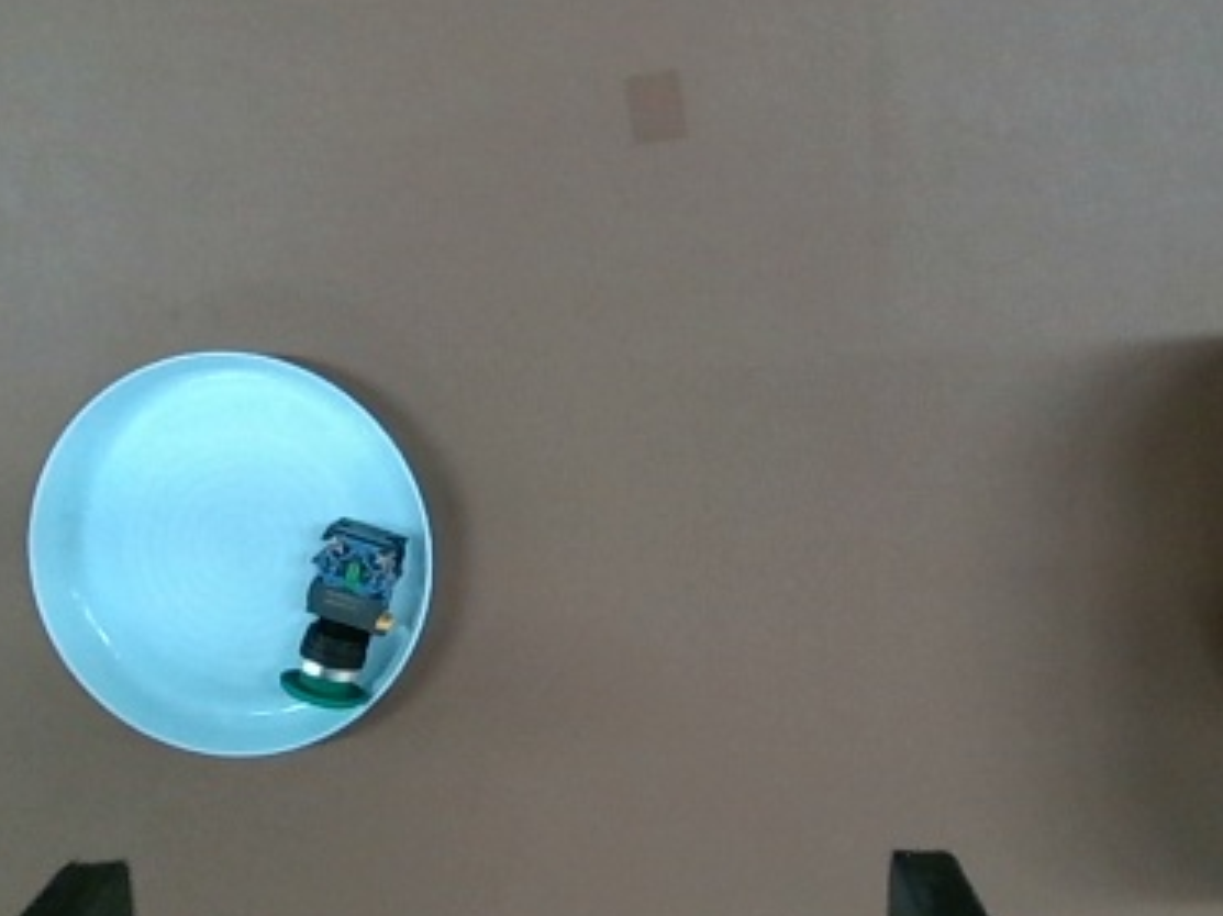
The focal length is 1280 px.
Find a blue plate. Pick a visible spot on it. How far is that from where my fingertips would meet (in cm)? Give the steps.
Where the fingertips would meet: pixel (520, 879), depth ≈ 16.4 cm
Blue plate: pixel (189, 489), depth ≈ 58.7 cm
Forward = object depth − fingertip depth = 58.7 − 16.4 = 42.3 cm
Right of the fingertips ≈ -17.9 cm
Down from the fingertips ≈ -2.0 cm
Straight-line distance = √(forward² + right² + down²) = √(42.3² + (-17.9)² + (-2.0)²) = 46.0 cm
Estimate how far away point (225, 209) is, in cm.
57.5
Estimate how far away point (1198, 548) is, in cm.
56.0
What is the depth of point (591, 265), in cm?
56.6
